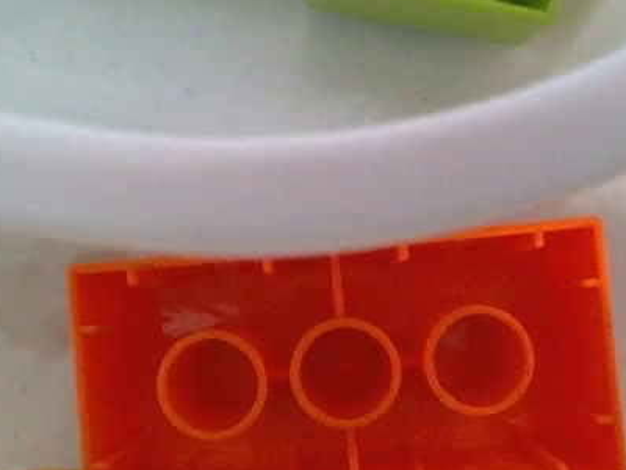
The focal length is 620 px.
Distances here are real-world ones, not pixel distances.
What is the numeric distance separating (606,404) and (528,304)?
0.060 feet

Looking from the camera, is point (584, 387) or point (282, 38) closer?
point (584, 387)

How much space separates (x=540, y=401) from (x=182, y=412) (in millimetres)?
48

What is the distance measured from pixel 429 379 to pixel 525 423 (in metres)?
0.023

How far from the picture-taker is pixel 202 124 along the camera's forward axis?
0.094m

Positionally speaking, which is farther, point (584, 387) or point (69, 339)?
point (69, 339)

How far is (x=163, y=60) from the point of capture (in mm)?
96

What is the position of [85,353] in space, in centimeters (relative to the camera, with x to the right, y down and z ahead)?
(-2.7, 1.4, 7.3)

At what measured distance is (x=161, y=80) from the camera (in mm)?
95

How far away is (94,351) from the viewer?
74 mm

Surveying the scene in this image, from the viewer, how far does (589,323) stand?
72 mm

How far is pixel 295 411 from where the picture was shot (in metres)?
0.083

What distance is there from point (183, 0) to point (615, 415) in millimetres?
83

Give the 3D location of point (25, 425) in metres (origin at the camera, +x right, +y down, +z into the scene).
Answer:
(-0.044, 0.029, 0.094)

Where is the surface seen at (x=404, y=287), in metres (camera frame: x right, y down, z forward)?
(0.012, 0.007, 0.081)

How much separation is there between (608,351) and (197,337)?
0.048 meters

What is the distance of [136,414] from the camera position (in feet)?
0.262

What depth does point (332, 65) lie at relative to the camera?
94 mm

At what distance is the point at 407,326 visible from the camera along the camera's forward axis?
0.081 metres

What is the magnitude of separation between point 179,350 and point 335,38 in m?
0.052

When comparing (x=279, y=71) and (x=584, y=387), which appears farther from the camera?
(x=279, y=71)
